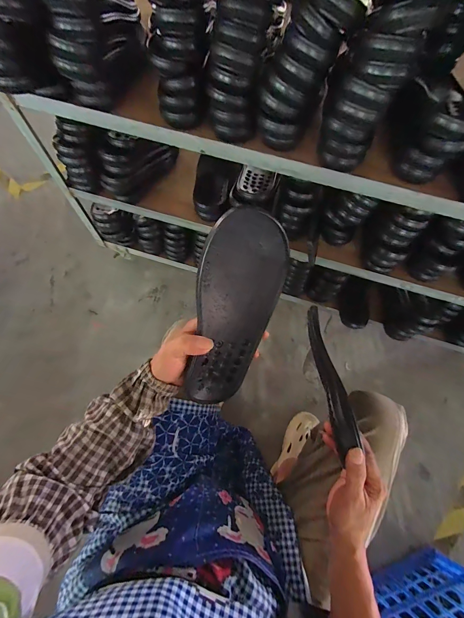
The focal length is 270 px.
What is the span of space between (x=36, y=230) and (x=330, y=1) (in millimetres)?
1248

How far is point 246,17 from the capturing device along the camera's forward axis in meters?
0.386

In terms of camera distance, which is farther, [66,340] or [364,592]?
[66,340]

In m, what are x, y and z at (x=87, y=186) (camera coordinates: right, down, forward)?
(-0.383, -0.327, 0.723)

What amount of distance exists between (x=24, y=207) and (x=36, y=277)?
0.359 metres

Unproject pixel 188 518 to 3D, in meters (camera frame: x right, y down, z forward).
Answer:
(-0.057, 0.278, 0.361)

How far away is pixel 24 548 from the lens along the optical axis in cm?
25.8

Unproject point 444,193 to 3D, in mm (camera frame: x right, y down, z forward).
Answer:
(359, -195, 460)

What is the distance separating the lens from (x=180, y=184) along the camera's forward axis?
73.2 cm

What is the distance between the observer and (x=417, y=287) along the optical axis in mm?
647

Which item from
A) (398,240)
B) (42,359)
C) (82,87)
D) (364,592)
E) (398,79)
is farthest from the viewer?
(42,359)

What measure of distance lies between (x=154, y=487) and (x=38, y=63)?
753 mm

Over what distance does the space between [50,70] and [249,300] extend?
58.3 centimetres

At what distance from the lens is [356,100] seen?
39.8 cm

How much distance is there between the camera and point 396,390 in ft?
2.985

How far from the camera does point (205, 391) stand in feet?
1.271

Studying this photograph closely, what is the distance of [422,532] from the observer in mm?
781

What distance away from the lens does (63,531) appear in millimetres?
306

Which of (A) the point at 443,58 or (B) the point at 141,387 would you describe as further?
(A) the point at 443,58

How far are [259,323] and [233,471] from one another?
0.362m

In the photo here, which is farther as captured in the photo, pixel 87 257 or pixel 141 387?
pixel 87 257

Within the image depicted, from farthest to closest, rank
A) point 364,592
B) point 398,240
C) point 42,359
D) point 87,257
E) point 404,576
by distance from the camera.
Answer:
point 87,257 > point 42,359 > point 404,576 > point 398,240 > point 364,592

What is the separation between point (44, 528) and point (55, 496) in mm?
33
